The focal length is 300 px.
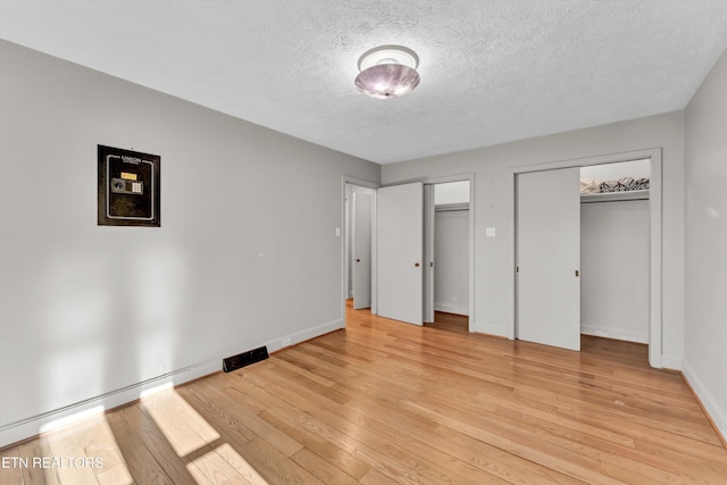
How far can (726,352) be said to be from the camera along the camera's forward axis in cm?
190

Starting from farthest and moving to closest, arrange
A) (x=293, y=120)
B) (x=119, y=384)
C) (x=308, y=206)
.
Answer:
(x=308, y=206)
(x=293, y=120)
(x=119, y=384)

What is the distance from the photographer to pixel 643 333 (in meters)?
3.61

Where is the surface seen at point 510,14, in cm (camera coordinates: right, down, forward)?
(79, -122, 162)

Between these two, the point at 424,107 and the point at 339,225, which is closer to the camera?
the point at 424,107

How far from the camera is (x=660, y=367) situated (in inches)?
116

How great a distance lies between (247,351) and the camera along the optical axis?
3.09 metres

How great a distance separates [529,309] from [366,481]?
301 centimetres

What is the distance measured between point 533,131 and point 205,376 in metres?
4.23

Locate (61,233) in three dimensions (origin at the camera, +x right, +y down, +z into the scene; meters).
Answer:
(-2.03, -0.06, 2.04)

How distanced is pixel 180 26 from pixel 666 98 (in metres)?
3.76

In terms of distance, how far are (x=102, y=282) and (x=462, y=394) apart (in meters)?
2.89

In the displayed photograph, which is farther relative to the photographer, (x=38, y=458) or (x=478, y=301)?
(x=478, y=301)

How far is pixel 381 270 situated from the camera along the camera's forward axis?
16.0 ft

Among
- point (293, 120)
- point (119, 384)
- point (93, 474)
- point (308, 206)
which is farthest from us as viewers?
point (308, 206)

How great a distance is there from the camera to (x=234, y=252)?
3014 millimetres

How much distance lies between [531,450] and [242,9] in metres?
2.99

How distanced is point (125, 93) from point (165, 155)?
1.61 feet

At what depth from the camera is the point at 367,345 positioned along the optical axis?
3.60 m

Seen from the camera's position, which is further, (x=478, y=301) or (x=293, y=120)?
(x=478, y=301)

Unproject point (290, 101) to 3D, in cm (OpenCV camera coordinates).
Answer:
(-65, -124, 267)

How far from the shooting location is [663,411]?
2.23 m

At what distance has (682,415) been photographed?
218cm
